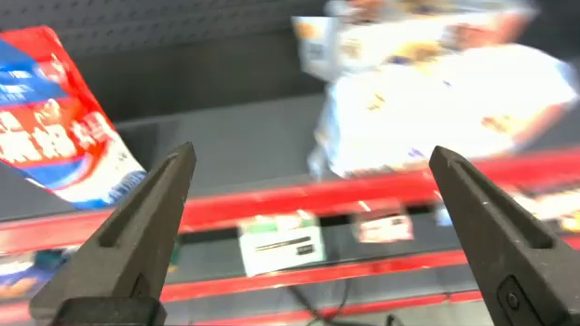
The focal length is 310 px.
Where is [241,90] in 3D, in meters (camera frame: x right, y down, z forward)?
(-0.069, -0.102, 0.437)

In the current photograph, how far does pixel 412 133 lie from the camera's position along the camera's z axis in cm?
28.0

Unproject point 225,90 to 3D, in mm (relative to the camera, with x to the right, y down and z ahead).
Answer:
(-92, -103, 439)

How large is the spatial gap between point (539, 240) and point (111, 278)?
0.110 metres

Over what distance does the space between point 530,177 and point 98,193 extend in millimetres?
502

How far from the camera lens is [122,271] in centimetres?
7.2

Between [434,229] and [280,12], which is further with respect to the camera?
[434,229]

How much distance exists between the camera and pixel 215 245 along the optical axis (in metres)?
0.707

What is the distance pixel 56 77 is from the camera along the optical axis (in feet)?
0.827

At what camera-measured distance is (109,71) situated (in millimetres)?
484

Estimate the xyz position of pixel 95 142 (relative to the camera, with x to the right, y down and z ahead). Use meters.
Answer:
(-0.193, -0.021, 0.302)

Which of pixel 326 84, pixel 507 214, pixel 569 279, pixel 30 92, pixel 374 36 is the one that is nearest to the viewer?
pixel 569 279

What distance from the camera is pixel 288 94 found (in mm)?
428

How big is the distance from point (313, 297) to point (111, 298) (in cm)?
97.9

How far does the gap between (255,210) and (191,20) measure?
1.048 feet

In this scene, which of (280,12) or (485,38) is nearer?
(485,38)

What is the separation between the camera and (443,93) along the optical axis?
0.885 feet

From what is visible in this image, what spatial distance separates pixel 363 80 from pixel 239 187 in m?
0.178

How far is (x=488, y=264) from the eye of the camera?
0.298 feet

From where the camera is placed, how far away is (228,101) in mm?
429

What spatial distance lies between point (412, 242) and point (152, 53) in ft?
2.144

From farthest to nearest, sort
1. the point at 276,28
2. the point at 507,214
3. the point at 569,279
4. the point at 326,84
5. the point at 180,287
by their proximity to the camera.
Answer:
the point at 180,287 → the point at 276,28 → the point at 326,84 → the point at 507,214 → the point at 569,279

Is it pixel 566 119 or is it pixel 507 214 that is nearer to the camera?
pixel 507 214
